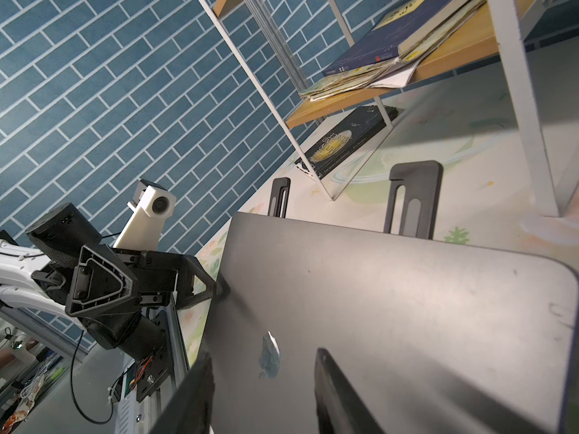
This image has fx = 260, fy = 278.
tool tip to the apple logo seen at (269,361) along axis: 7 cm
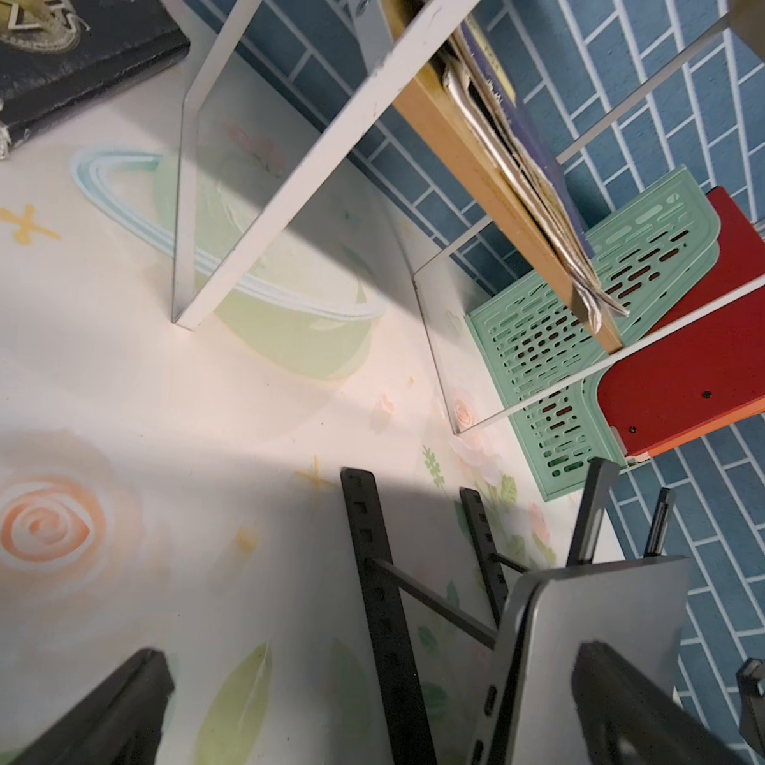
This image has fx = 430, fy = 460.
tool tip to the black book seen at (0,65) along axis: 18 cm
